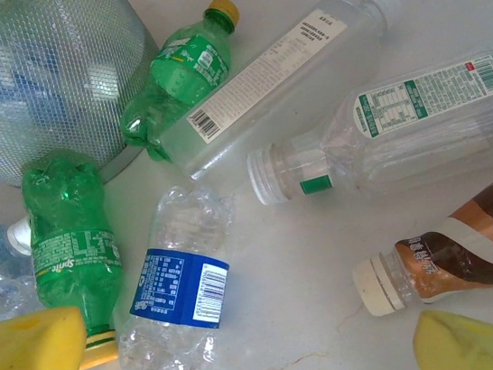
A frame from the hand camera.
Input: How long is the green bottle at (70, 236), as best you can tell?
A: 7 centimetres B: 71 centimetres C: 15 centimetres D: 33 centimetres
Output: C: 15 centimetres
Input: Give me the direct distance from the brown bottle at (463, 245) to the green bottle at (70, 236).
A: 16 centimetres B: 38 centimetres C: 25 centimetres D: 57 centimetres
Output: C: 25 centimetres
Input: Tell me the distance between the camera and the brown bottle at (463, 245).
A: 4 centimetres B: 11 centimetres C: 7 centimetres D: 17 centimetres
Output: D: 17 centimetres
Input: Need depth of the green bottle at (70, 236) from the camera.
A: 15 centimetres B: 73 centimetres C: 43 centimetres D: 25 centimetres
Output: D: 25 centimetres
